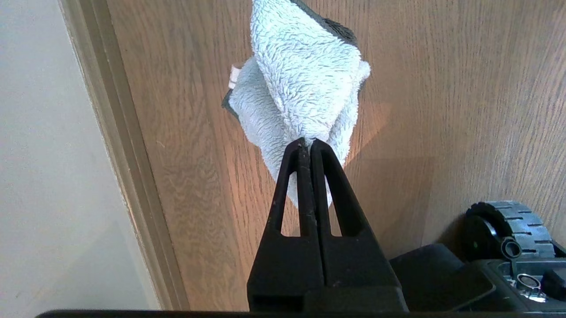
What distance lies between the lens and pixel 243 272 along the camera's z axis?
0.61m

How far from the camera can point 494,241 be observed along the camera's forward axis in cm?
43.4

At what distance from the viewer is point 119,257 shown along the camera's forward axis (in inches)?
17.27

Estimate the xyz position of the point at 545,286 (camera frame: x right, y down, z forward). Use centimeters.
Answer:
(30.9, 14.3, 33.7)

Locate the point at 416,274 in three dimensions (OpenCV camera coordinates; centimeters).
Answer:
(21.1, 17.5, 45.3)

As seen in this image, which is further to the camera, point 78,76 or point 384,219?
point 384,219

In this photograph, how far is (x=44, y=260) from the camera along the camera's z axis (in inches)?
12.33

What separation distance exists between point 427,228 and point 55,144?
23.68 inches

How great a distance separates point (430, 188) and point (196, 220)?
17.27 inches

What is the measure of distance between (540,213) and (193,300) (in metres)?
0.72

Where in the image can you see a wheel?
[509,233]

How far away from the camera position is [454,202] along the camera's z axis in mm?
531

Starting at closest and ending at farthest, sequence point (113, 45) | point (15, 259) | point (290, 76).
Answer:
point (290, 76) → point (15, 259) → point (113, 45)

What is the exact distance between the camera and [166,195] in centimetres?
52.9

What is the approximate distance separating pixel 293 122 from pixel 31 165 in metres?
0.30

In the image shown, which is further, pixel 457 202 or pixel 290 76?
pixel 457 202

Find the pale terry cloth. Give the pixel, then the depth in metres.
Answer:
(305,84), 0.139 metres

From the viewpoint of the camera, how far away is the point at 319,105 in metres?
0.14

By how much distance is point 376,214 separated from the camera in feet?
1.80
